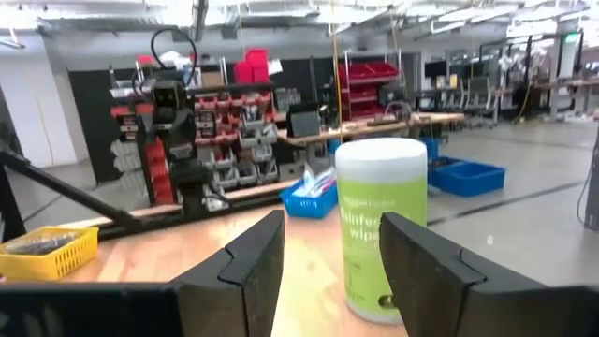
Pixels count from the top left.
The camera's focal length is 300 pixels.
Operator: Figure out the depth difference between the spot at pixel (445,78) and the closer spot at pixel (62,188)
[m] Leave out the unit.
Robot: 4.55
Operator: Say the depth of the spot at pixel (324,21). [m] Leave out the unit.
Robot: 5.03
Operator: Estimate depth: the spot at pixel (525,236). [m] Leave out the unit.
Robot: 2.12
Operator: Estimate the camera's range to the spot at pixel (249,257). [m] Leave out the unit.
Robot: 0.07
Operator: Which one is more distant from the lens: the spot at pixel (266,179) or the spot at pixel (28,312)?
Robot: spot at pixel (266,179)
